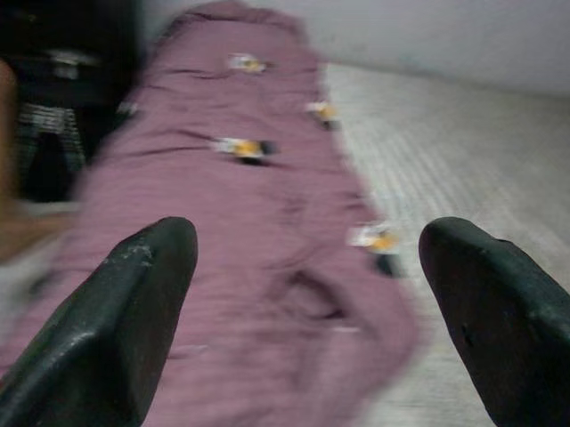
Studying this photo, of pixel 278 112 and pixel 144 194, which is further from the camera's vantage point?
pixel 278 112

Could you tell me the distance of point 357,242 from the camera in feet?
1.96

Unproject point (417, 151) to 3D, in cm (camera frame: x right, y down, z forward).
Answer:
(32.5, -15.8, 90.9)

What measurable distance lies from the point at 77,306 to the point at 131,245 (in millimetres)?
18

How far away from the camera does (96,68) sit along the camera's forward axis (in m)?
1.01

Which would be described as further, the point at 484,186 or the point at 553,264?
the point at 484,186

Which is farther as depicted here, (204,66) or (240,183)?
(204,66)

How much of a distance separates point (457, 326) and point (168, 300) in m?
0.07

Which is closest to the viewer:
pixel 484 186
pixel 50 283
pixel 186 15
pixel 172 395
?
pixel 172 395

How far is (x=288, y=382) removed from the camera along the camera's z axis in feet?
1.24

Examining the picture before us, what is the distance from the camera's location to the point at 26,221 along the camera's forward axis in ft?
2.98

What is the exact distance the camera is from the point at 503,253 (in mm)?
72

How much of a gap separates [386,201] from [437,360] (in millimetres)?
335

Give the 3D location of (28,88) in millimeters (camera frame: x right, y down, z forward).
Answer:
(-697, -339, 968)

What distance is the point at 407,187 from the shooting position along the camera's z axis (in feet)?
2.56

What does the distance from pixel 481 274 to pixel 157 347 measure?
0.07m

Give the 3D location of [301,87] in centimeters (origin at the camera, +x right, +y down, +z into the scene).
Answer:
(3.8, -36.1, 102.8)

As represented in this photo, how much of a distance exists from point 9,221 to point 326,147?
0.78m

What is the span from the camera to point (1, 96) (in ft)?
2.49

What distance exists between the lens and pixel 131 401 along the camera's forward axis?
65 mm

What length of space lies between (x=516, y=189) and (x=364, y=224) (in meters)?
0.46

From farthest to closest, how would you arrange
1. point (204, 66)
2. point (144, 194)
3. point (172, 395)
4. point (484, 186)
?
point (204, 66)
point (484, 186)
point (144, 194)
point (172, 395)

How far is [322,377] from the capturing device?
14.20 inches
